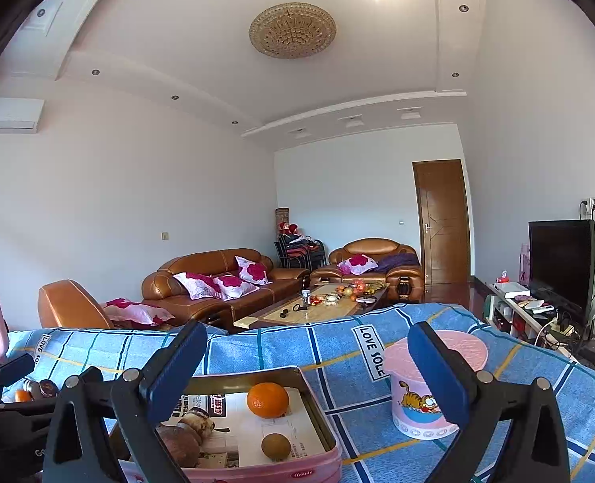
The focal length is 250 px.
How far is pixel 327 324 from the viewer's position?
1.178 ft

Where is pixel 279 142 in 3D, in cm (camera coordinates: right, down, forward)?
(-35.7, -188.1, 434.4)

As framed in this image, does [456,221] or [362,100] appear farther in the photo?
[456,221]

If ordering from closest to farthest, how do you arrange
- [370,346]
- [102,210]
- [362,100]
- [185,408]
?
[185,408] → [370,346] → [102,210] → [362,100]

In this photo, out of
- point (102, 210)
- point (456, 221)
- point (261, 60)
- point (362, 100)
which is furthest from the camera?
point (456, 221)

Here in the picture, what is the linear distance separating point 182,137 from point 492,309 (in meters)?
3.98

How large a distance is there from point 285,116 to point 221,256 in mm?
2351

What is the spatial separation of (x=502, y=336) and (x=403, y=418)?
0.560 feet

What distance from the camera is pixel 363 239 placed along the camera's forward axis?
393.7cm

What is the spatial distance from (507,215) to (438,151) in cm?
195.4

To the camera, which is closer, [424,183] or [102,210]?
[102,210]

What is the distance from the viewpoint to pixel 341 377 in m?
0.28

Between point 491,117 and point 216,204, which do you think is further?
point 216,204

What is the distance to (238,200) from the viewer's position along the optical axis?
3.76 metres

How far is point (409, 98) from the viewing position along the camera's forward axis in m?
2.79

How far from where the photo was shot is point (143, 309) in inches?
49.67

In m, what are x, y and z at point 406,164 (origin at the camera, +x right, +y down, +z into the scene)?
(1.875, -1.353, 3.792)

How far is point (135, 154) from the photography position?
85.67 inches

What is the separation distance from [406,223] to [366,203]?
30.91 inches

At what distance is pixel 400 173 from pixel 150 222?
150.48 inches

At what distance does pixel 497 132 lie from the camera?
1913 millimetres

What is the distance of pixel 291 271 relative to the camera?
3.57 m

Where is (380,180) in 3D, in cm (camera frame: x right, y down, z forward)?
(142.3, -106.4, 399.0)
